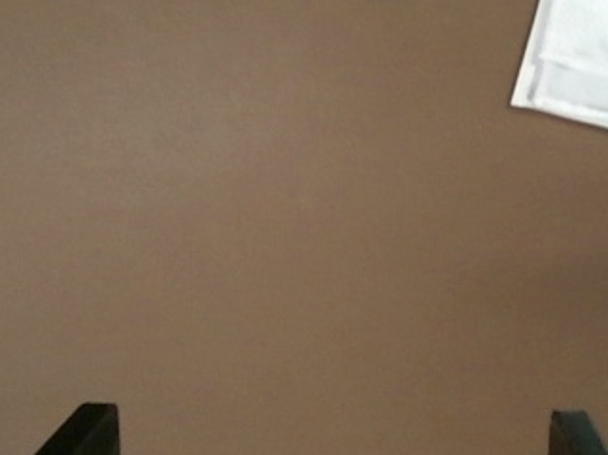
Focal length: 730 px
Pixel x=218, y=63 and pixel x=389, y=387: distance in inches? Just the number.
12.2
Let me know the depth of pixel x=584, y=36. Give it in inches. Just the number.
22.3
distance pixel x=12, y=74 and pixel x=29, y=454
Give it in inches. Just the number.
12.9
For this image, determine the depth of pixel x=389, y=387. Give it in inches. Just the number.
24.7
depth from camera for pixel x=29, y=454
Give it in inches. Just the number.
26.7
